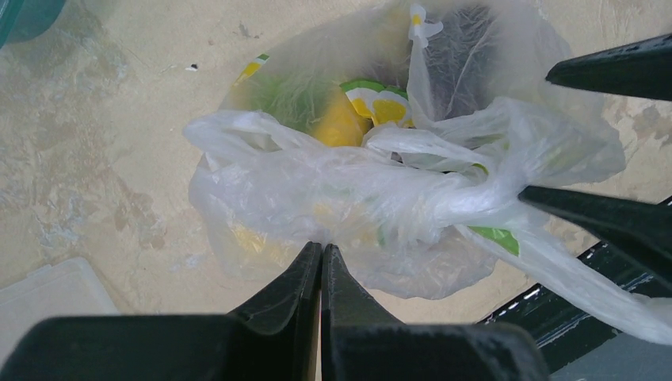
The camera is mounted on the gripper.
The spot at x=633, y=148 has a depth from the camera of 12.4 inches.
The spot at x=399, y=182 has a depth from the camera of 5.9 inches.
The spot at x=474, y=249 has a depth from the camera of 6.7 inches.
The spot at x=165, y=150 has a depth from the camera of 11.6 inches.
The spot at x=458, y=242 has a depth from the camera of 6.6 inches.
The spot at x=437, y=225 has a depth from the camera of 5.9 inches.
